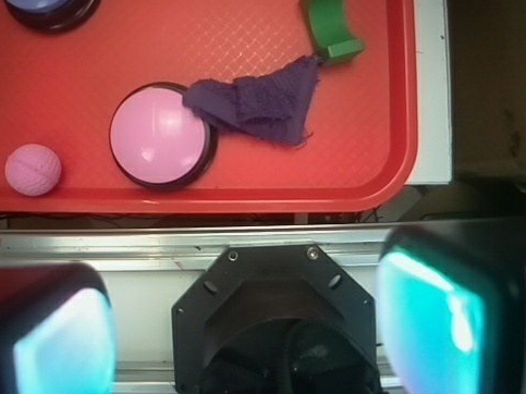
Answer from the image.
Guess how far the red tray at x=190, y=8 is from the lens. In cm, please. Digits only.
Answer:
28.8
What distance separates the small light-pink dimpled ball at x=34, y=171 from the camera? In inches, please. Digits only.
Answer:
10.3
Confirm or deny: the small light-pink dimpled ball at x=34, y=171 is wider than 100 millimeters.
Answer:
no
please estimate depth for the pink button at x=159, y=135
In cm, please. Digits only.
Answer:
25.4
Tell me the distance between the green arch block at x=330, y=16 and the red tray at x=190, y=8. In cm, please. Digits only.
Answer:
11.3
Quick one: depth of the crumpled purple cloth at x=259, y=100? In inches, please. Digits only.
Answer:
10.5
